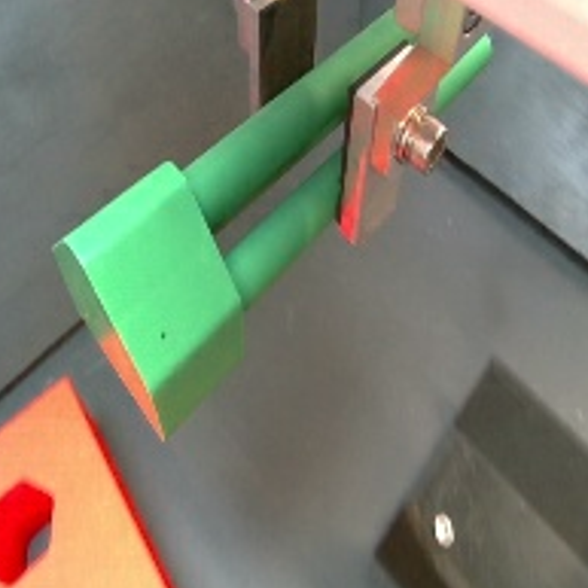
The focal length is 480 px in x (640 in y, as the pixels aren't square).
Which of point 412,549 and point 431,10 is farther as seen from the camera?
point 412,549

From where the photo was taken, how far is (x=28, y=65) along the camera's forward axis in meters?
0.288

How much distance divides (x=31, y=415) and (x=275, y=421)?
13.6 cm

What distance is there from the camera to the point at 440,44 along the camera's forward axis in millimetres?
121

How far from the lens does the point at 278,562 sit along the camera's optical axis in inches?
10.51

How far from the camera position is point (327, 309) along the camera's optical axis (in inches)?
13.20

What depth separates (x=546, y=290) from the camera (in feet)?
1.135

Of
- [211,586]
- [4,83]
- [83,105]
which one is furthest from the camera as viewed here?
[83,105]

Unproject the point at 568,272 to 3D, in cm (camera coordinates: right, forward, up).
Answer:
(20.4, 35.3, 1.2)

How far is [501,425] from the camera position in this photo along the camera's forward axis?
0.280 m

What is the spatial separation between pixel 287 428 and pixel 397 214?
0.156 m

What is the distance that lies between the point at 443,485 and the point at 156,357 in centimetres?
22.2

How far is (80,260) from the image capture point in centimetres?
9.7

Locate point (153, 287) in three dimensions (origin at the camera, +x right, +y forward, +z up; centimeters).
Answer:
(-3.1, 10.4, 0.1)

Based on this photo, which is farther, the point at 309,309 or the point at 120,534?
the point at 309,309

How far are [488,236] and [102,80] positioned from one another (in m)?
0.293

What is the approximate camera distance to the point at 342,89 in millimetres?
143

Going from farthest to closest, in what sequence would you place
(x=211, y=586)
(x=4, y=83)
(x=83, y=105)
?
(x=83, y=105), (x=4, y=83), (x=211, y=586)

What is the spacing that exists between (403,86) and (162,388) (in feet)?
0.268

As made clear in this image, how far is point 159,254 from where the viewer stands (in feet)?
0.345

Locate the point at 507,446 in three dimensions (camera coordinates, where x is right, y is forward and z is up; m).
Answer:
(0.124, 0.279, -0.066)

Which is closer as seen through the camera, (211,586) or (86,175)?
(211,586)
